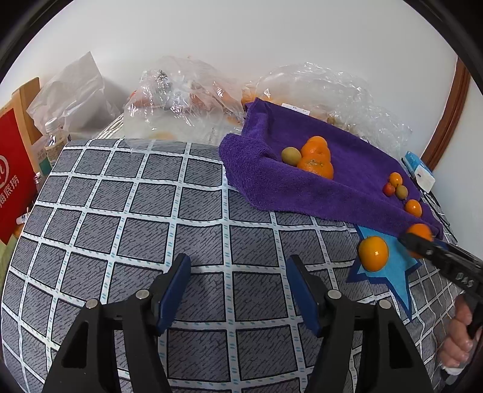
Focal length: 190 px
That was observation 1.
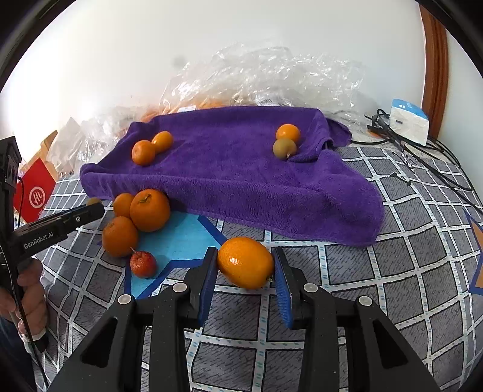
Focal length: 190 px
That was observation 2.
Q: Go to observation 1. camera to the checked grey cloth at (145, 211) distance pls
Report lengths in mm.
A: 139
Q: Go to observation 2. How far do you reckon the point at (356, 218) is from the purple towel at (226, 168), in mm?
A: 151
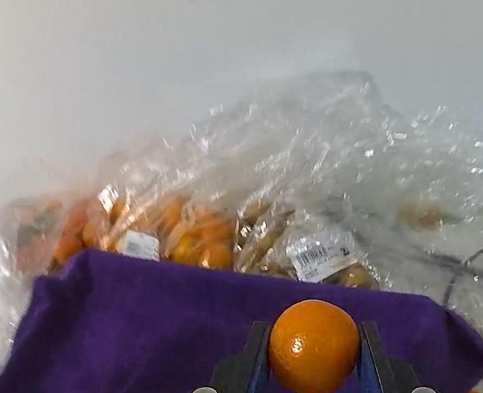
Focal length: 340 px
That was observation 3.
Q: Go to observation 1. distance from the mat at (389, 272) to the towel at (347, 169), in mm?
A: 170
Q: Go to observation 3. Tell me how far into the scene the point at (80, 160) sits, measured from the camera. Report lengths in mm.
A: 440
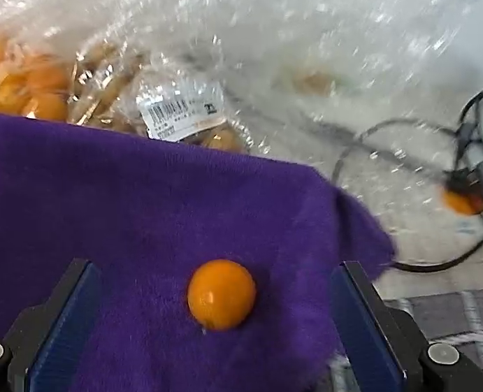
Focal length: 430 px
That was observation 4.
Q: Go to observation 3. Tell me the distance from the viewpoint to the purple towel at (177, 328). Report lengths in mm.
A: 262
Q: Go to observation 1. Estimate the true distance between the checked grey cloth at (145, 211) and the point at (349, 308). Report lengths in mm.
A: 151
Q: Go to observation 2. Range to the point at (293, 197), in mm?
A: 129
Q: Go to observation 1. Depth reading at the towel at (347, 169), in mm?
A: 252
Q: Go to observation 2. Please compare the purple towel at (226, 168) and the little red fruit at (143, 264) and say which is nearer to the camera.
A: little red fruit
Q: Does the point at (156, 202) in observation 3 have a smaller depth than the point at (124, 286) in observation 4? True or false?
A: false
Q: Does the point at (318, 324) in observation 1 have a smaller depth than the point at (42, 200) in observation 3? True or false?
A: true
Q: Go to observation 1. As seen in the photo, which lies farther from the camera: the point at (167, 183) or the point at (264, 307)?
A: point at (167, 183)
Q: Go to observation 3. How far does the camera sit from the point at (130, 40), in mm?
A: 335
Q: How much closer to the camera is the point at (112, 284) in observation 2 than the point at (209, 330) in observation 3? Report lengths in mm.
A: 126
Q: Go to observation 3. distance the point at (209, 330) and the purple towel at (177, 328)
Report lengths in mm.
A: 30
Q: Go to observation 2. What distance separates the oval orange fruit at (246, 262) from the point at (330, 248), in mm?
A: 73
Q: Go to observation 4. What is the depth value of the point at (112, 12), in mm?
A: 283
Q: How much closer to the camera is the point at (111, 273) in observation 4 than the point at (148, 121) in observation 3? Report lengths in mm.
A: 163
